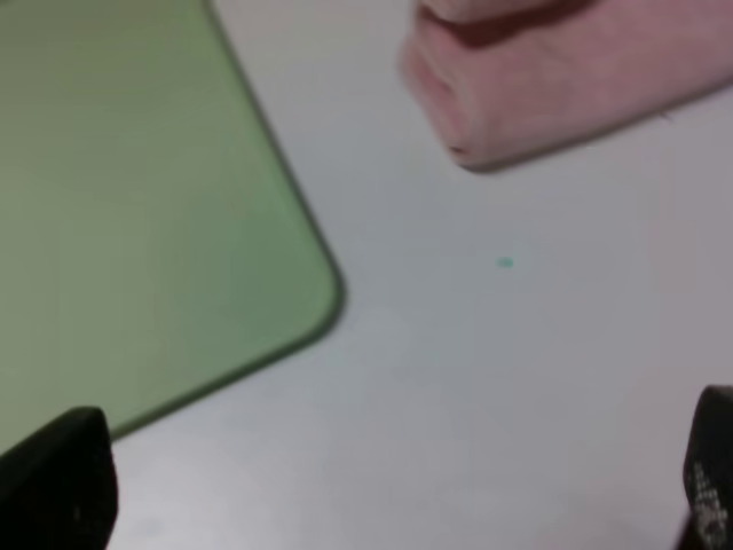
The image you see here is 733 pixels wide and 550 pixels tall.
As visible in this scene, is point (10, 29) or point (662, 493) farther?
point (10, 29)

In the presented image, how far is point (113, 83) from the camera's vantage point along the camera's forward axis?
0.439 meters

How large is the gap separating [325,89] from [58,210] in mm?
176

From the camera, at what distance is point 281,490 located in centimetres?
35.0

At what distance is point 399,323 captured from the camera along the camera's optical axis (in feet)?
1.232

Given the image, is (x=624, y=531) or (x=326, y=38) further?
(x=326, y=38)

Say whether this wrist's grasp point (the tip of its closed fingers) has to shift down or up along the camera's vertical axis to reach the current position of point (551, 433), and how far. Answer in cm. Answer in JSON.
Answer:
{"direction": "down", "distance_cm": 4.6}

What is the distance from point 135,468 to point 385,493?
0.426 feet

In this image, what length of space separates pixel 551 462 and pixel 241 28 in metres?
0.336

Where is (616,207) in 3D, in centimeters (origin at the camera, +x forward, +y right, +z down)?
(38.7, 13.5, -3.9)

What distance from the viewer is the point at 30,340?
377 mm

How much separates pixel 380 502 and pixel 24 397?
0.631 ft

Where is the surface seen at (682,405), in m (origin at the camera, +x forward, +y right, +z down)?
(0.343, 0.151, 0.062)

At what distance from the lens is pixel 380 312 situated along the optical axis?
0.379 meters

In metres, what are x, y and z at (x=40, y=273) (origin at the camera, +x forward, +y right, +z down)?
(0.394, -0.187, -0.003)

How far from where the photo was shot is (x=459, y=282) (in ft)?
1.248

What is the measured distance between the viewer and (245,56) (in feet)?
1.500

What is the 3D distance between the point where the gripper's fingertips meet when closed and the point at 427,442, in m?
0.233

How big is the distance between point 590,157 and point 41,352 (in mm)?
322

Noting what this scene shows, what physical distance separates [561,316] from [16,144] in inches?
13.33

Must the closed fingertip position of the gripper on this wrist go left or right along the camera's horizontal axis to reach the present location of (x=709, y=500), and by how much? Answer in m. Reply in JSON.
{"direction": "right", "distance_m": 0.051}

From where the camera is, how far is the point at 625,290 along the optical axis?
0.369 m

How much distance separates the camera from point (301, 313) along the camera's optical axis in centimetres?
37.4

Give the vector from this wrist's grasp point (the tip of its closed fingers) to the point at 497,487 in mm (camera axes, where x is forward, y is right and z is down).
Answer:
(215, 57, 71)
